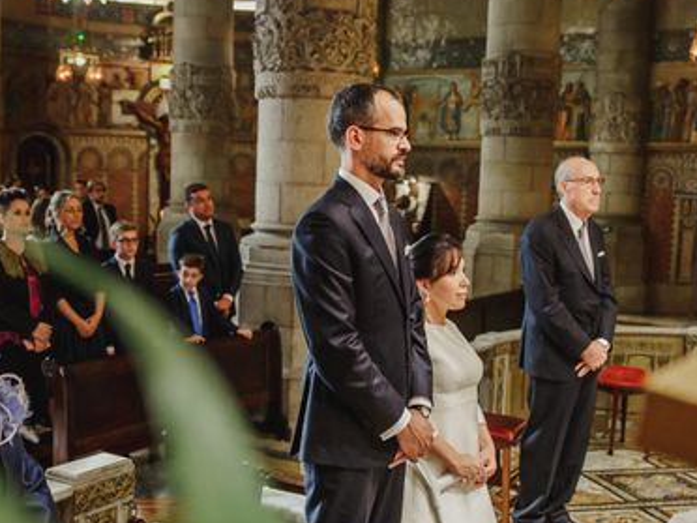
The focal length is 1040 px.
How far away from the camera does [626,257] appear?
17.6 m

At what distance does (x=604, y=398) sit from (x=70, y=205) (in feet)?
15.3

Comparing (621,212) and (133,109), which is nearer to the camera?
(621,212)

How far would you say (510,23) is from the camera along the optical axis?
12.9m

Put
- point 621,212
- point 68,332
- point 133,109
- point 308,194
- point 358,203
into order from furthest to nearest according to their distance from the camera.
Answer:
point 133,109, point 621,212, point 308,194, point 68,332, point 358,203

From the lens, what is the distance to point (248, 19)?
908 inches

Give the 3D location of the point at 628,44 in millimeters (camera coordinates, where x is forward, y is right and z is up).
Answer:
(17542, 4677, 3623)

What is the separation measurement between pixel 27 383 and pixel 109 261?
104 centimetres

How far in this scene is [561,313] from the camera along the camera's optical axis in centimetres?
531

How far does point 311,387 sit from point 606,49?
1539cm

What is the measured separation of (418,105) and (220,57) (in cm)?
685

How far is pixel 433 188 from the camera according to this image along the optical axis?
20.7 meters

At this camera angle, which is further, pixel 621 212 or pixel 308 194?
pixel 621 212

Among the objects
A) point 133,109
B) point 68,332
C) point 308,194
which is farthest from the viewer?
point 133,109

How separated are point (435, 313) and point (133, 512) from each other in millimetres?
1364

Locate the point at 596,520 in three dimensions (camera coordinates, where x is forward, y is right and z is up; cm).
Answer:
(629, 151, -158)

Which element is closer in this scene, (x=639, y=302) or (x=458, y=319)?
(x=458, y=319)

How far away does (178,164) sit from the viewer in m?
15.3

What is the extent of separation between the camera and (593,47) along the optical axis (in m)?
18.7

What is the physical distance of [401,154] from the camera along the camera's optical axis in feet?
11.4

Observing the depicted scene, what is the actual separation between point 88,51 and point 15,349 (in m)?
14.1

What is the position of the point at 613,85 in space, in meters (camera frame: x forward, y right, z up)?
(17.60, 4.45, 2.95)

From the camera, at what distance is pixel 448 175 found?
2074 cm
